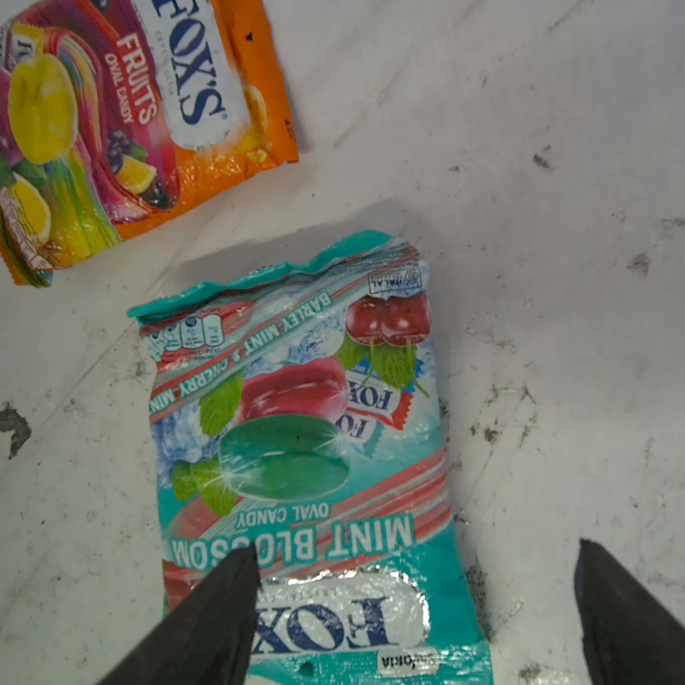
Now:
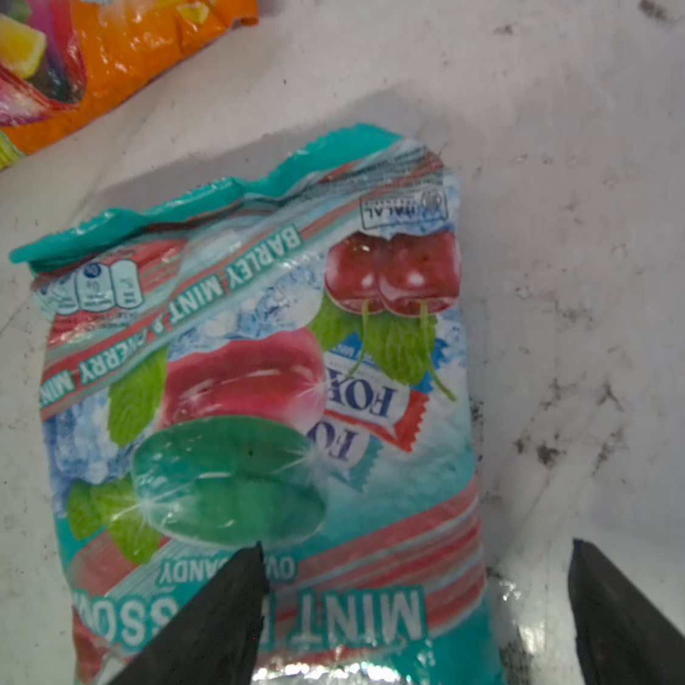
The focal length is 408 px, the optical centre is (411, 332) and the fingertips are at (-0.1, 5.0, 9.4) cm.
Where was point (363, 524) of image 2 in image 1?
[373, 477]
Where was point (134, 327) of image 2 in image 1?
[217, 358]
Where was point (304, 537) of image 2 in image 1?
[334, 489]
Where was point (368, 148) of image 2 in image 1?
[372, 244]
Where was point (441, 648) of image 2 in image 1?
[424, 551]
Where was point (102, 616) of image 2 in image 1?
[197, 552]
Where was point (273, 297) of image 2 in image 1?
[312, 336]
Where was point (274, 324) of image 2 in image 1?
[312, 353]
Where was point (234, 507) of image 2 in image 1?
[287, 474]
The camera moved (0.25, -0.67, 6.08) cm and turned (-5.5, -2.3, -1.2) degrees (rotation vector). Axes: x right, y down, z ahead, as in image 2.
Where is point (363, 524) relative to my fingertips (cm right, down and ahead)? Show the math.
In image 1: (373, 477)
Lens distortion: small
Without the rotation = (373, 477) rotated by (5.5, 2.3, 1.2) degrees = (388, 433)
Parallax in y = 433 − 524 = -91 px
Pixels from centre = 433 − 332 = 101 px
Depth = (focal length × move down − pixels from centre × move ahead) / parallax = (408 × (-0.67) − 101 × 6.08) / (-91) = (-273.36 − 614.08) / (-91) = -887.44 / (-91) = 9.8 cm
Right of the camera ≈ -1.1 cm
Down from the camera ≈ 4.3 cm
From the fingertips = (right, down, depth) − fingertips = (-1.1, 4.3, 9.8) − (-0.1, 5.0, 9.4) = (-1.0, -0.7, 0.4) cm
Would the fingertips close on that exact spot? maybe
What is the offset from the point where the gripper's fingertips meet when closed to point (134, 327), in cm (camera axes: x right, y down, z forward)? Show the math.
In image 1: (217, 358)
Lens distortion: small
Without the rotation = (217, 358) rotated by (5.5, 2.3, 1.2) degrees = (237, 315)
Parallax in x = 237 − 134 = 103 px
Pixels from centre = 237 − 411 = -174 px
Depth = (focal length × move right − pixels from centre × move ahead) / parallax = (408 × 0.25 − (-174) × 6.08) / 103 = (102 − (-1057.92)) / 103 = 1159.92 / 103 = 11.3 cm
Right of the camera = (x − centre x) × depth / focal length = (134 − 411) × 11.3 / 408 = -7.7 cm
Down from the camera = (y − centre y) × depth / focal length = (327 − 332) × 11.3 / 408 = -0.1 cm
From the fingertips = (right, down, depth) − fingertips = (-7.7, -0.1, 11.3) − (-0.1, 5.0, 9.4) = (-7.6, -5.1, 1.9) cm
Would the fingertips close on that exact spot? no
